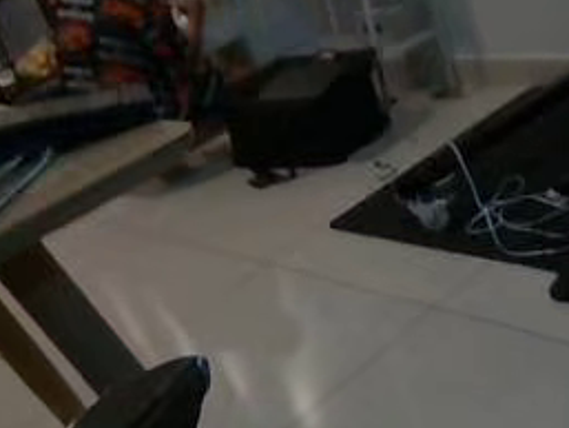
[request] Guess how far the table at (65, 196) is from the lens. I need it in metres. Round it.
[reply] 0.71 m
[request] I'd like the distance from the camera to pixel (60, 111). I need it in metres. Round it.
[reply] 0.83 m
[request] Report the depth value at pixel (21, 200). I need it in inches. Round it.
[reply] 29 in
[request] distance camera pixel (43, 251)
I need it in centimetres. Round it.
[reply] 74 cm
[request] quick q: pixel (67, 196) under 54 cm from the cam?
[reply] no
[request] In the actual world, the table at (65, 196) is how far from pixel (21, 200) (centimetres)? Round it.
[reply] 5 cm
